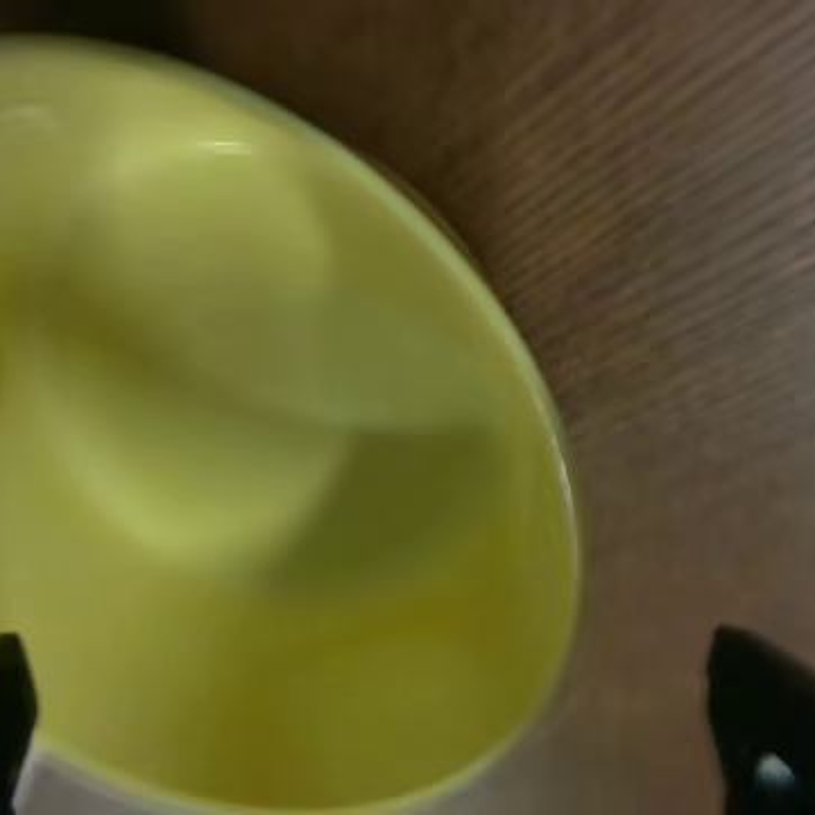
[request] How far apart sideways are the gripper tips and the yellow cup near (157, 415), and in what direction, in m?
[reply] Left 0.040 m.
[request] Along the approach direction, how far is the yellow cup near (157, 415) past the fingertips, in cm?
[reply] 6.3 cm.
